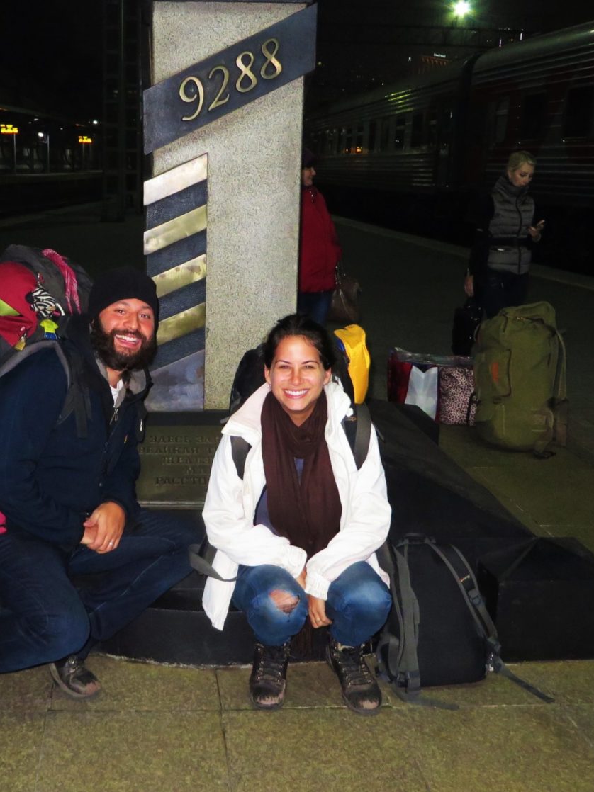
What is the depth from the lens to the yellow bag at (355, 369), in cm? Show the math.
Edge pixels: (343, 327), (364, 401)
Real span parallel to the image plane: about 34.7 cm
Span in the image = sqrt((364 - 343)^2 + (401 - 327)^2) = 77 px
Focal length: about 980 px
Depth = focal length * real span / span in the image = 980 * 34.7 / 77 = 441.6 cm
